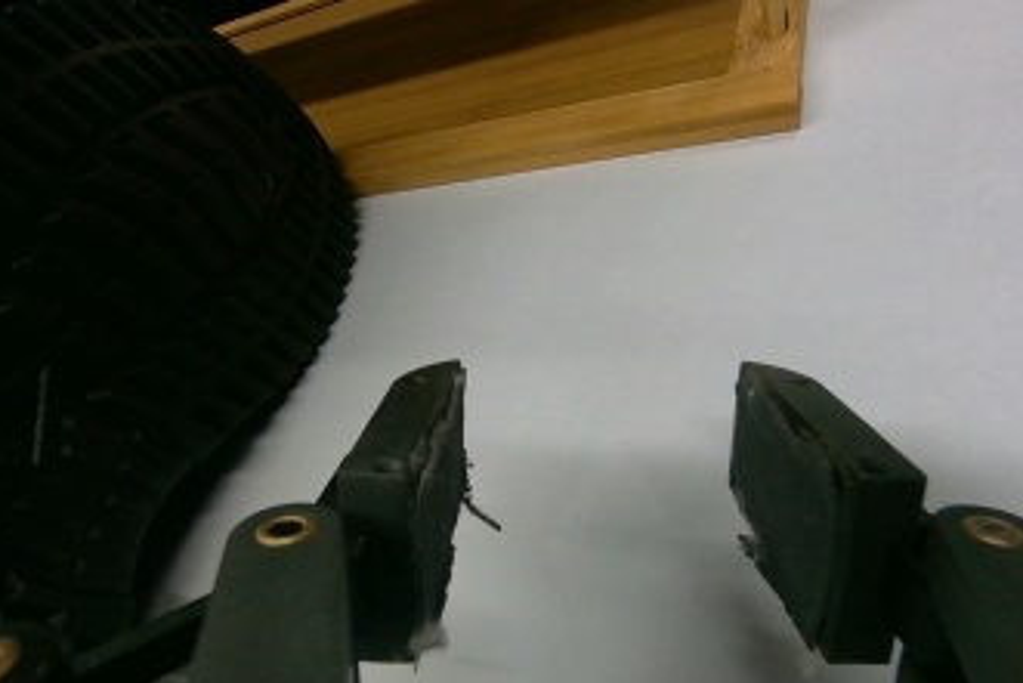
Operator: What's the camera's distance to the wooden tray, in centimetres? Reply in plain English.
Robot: Along the camera's viewing axis, the wooden tray is 29.1 cm out.
